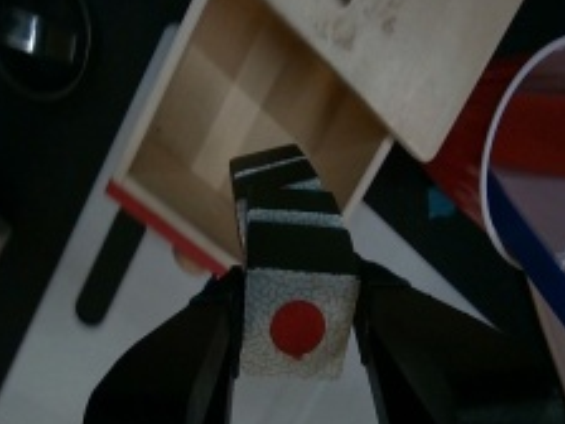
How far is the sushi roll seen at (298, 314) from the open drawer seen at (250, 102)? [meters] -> That's roughly 0.199 m.
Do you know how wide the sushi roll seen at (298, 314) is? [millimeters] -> That'd be about 34 mm.
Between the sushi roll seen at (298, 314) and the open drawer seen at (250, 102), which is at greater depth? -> Farther: the open drawer
